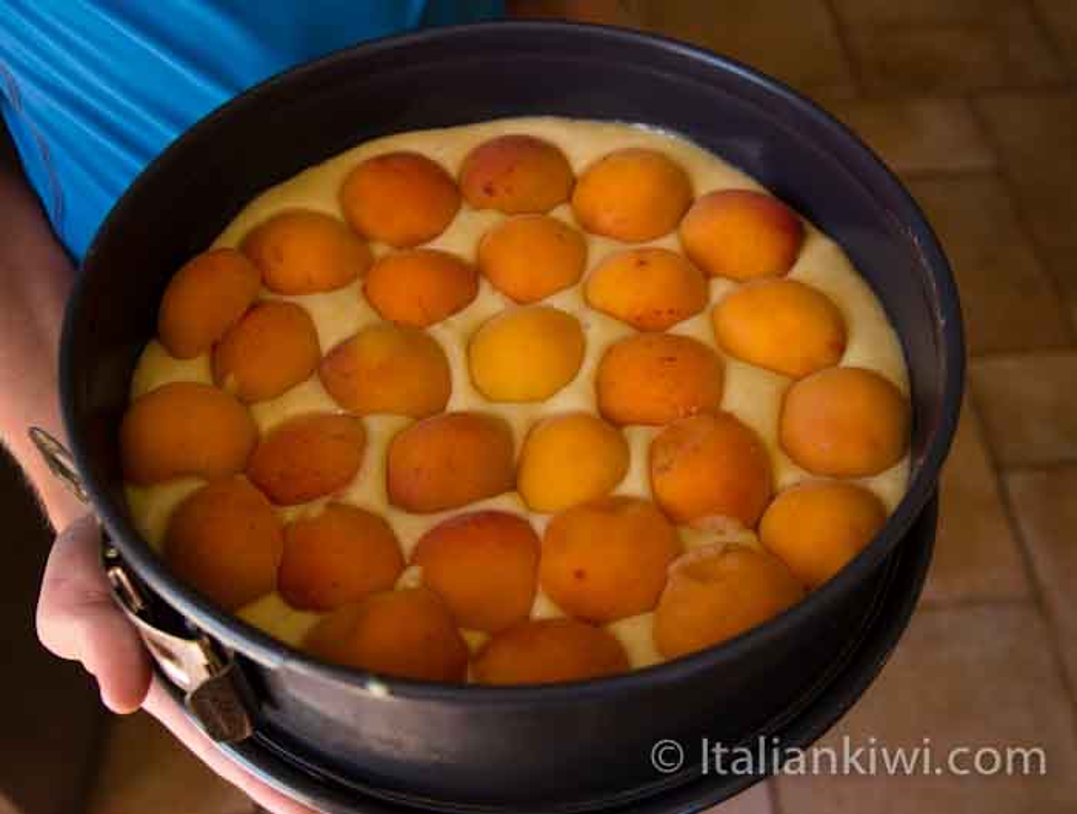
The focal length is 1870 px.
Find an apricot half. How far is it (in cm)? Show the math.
Location: (393, 637)
Edge pixels: (311, 630), (466, 645)
Span in pixels = √((466 − 311)² + (645 − 630)²) = 156 px
Physical span ≈ 4.2 cm
Distance = focal length × physical span / span in pixels = 1870 × 4.2 / 156 = 50.3 cm
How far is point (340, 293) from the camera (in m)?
0.586
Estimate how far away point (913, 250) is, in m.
0.542
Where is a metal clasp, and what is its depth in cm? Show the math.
Location: (168, 648)
Edge pixels: (30, 430), (242, 737)
Span in pixels = √((242 − 30)² + (737 − 430)²) = 373 px
Physical span ≈ 10.1 cm
Distance = focal length × physical span / span in pixels = 1870 × 10.1 / 373 = 50.6 cm
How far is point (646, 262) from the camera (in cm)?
57.3
